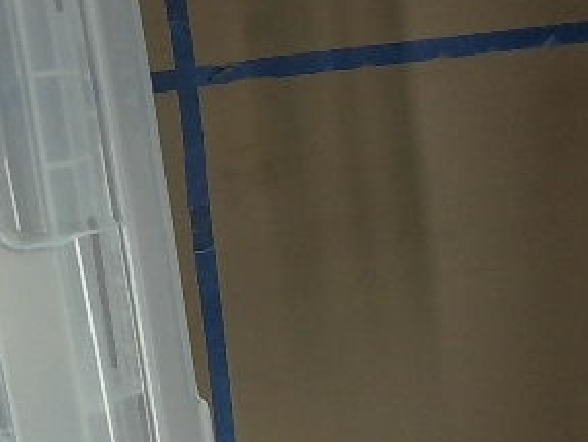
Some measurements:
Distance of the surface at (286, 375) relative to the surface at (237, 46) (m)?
roughly 0.166m

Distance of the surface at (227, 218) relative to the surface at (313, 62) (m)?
roughly 0.086m

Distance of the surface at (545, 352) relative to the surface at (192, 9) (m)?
roughly 0.248m

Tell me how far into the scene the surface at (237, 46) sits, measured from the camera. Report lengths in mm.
roughly 457mm

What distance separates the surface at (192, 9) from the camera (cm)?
roughly 45.2cm

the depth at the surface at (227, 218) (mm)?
roughly 469mm

